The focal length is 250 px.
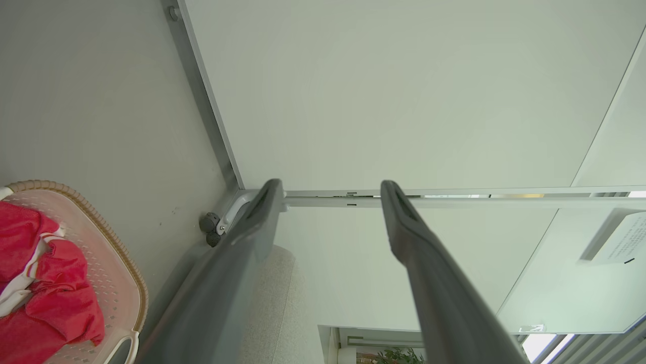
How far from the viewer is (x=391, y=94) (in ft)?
2.23

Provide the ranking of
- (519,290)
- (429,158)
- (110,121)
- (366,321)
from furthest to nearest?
(366,321) → (519,290) → (429,158) → (110,121)

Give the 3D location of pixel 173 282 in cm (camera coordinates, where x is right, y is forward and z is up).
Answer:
(-41.0, 67.8, -27.5)

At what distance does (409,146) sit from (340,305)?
0.98m

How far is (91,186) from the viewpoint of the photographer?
0.46 meters

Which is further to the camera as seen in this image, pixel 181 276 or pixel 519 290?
pixel 519 290

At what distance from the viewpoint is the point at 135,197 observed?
562mm

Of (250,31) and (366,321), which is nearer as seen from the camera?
(250,31)

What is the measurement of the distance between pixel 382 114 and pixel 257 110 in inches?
14.79

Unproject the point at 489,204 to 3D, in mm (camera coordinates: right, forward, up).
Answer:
(591, 867, -78)

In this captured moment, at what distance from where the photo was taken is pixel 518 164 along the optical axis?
30.22 inches

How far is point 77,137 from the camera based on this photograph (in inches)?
17.12

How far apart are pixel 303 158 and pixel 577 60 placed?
0.79 m

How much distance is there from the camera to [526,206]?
85.6cm

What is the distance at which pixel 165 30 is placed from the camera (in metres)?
0.63

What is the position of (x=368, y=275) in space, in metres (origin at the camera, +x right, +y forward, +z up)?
(0.217, 1.172, -0.437)

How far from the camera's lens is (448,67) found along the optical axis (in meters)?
0.62

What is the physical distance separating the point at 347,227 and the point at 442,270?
0.95 meters

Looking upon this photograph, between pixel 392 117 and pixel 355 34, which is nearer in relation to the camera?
pixel 355 34

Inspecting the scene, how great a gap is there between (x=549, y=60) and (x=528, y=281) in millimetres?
975

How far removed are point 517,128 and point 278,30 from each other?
2.366 ft

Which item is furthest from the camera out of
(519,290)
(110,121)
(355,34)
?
(519,290)

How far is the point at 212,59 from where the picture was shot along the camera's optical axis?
669mm
